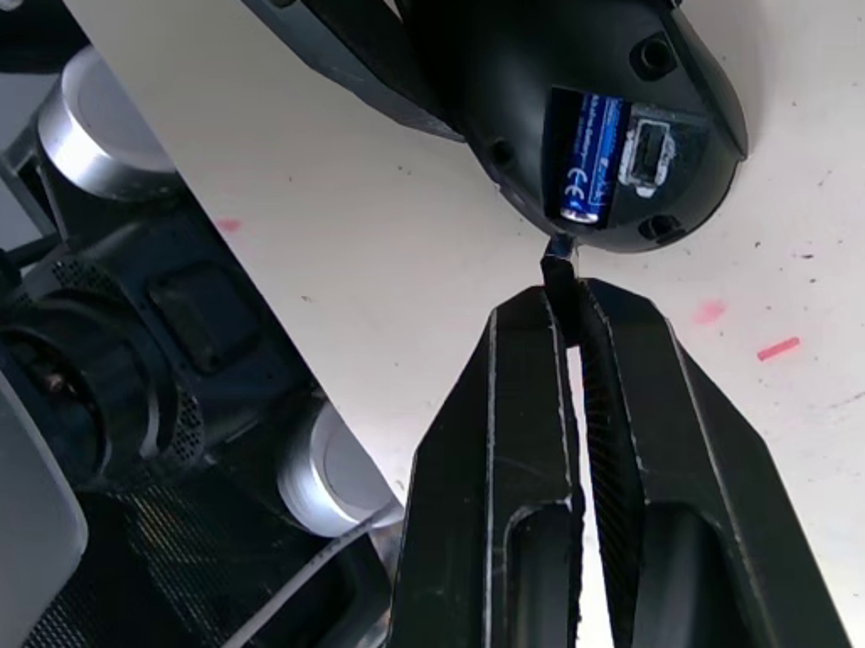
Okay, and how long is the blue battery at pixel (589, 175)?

The estimated length of the blue battery at pixel (589, 175) is 0.032m.

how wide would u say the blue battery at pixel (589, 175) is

The physical width of the blue battery at pixel (589, 175) comes out to 0.010m.

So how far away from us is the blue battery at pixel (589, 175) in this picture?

The blue battery at pixel (589, 175) has a depth from the camera of 0.158m.

